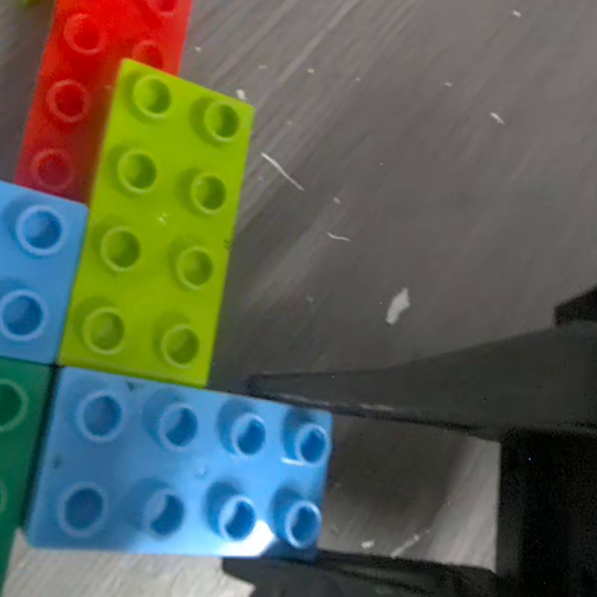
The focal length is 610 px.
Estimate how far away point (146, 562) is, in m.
0.164
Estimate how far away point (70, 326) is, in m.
0.123
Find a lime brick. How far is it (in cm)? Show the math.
Position in the image: (146, 304)
Endpoints: (131, 374), (190, 83)
Apparent size = sqrt((190 - 131)^2 + (374 - 83)^2) = 297 px
Real size: about 6.2 cm
Depth = focal length * real size / apparent size = 610 * 6.2 / 297 = 12.7 cm
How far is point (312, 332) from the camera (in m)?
0.192
